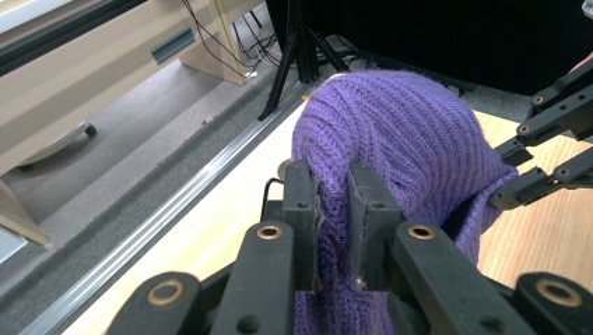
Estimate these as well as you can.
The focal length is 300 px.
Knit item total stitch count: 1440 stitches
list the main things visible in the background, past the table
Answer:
tripod legs, cables, desk, carpeted floor
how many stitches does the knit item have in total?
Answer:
The knit item has 1440 stitches in total.
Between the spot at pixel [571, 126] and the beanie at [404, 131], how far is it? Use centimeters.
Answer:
That's roughly 15.2 cm.
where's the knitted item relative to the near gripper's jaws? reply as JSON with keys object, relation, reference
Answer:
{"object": "knitted item", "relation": "between", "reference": "near gripper's jaws"}
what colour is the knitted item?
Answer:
purple
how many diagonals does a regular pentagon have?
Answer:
five
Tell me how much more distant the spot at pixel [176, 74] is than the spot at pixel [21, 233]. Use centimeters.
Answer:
My estimate is 73.4 cm.
